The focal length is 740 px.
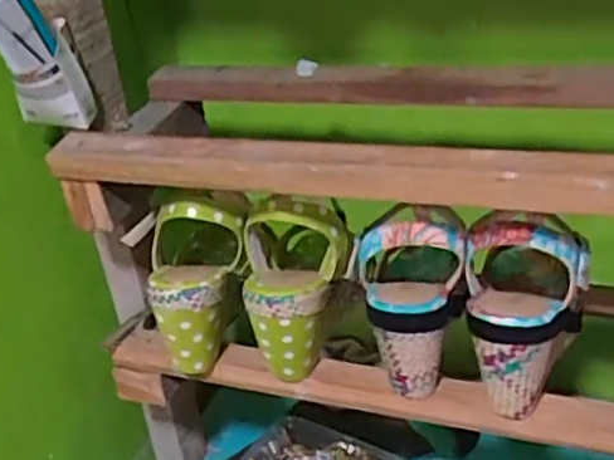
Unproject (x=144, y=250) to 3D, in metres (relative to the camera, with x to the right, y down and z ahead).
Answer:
(-0.146, 0.019, 0.654)

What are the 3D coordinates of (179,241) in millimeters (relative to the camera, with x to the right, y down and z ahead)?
(-123, 12, 704)

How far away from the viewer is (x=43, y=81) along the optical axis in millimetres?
556

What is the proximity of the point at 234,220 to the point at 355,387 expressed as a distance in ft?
0.536

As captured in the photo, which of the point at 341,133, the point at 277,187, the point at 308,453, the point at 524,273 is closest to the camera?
the point at 277,187

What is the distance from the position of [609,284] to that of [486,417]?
0.224 meters

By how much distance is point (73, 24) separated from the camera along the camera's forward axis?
1.912ft

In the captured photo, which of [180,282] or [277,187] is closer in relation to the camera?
[277,187]

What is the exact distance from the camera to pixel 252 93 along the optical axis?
0.674 m

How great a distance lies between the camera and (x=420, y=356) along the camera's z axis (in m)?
0.531

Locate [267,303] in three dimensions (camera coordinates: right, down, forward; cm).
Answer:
(-2.9, 5.5, 54.5)

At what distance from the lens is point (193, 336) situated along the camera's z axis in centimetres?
58.4

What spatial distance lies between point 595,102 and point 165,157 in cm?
32.6

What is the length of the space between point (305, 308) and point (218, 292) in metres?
0.074

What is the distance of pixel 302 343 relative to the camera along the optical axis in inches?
22.24

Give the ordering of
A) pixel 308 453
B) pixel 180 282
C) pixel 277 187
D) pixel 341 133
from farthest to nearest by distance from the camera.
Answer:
pixel 341 133 > pixel 308 453 > pixel 180 282 > pixel 277 187

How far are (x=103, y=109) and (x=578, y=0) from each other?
437mm

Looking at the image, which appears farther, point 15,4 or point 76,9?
point 76,9

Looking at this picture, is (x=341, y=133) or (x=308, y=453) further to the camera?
(x=341, y=133)

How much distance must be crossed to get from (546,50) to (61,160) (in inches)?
18.74

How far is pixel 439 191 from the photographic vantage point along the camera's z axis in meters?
0.468

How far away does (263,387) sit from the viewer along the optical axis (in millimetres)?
614

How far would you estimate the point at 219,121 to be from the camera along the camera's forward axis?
0.857 m
